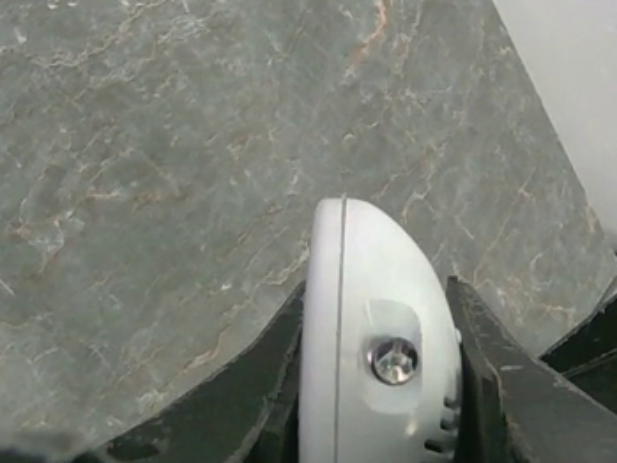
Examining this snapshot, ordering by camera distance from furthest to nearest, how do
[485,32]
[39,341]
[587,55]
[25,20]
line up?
[587,55] > [485,32] > [25,20] > [39,341]

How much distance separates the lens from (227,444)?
0.255 feet

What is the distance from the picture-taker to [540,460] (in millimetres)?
68

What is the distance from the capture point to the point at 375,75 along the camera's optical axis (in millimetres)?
521

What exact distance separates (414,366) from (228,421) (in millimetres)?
25

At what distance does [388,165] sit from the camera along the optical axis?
50.2 cm

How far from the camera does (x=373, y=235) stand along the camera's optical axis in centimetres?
10.3

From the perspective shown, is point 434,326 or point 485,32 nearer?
point 434,326

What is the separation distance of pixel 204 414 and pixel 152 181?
0.30 metres

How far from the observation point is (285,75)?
0.46 meters

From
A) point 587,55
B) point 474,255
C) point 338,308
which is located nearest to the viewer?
point 338,308

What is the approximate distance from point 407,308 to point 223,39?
14.13 inches

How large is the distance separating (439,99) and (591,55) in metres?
0.23

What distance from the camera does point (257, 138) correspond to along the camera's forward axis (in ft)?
1.41

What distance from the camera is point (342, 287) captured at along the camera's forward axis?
9.9 cm

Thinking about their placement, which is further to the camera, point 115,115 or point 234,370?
point 115,115

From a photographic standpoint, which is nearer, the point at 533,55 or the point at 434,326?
the point at 434,326

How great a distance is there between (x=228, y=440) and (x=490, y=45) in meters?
0.62

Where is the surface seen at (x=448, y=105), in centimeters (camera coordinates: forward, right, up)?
(57.6, 10.8, 9.7)

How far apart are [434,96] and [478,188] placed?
0.08 m

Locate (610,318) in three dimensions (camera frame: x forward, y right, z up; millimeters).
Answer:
(146, 60, -17)

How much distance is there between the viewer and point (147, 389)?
341 millimetres

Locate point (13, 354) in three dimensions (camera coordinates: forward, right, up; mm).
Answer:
(308, -112, -47)
